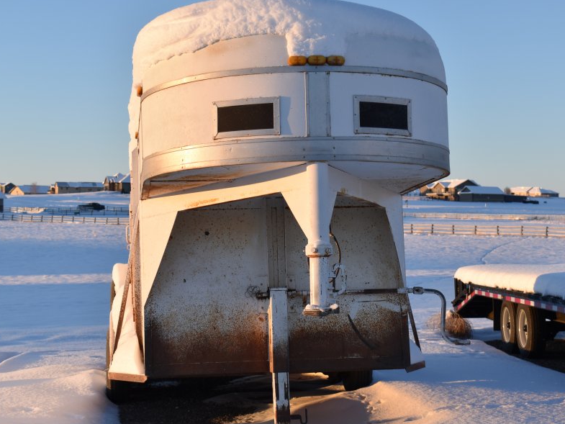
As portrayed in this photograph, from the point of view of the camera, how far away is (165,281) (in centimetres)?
703

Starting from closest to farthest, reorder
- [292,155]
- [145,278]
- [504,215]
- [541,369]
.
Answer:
1. [292,155]
2. [145,278]
3. [541,369]
4. [504,215]

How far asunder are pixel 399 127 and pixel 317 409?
3317 mm

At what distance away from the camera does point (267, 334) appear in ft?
23.1

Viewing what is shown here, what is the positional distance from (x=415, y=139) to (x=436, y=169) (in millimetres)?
525

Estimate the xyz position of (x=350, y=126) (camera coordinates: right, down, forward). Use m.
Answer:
(0.56, -0.70, 5.78)

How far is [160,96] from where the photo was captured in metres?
6.18

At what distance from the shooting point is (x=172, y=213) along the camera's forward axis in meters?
6.74

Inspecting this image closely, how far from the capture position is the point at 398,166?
6.12 m

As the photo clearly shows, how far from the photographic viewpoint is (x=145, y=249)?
22.8 ft

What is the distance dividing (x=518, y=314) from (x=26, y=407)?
24.2 feet

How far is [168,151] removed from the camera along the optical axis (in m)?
6.05

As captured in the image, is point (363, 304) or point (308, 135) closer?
point (308, 135)

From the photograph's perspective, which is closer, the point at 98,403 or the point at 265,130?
the point at 265,130

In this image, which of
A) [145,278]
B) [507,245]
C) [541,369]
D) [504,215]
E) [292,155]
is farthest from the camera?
[504,215]

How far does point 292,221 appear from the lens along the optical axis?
7.10m

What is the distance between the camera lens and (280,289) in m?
6.95

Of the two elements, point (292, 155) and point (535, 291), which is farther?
point (535, 291)

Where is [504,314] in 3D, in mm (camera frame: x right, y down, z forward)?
(3616, 1675, 11533)

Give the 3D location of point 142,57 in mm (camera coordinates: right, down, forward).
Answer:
(-1295, -1429, 6466)

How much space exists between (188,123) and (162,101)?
432 mm

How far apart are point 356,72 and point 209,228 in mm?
2289

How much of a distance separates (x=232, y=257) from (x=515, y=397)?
3.28 m
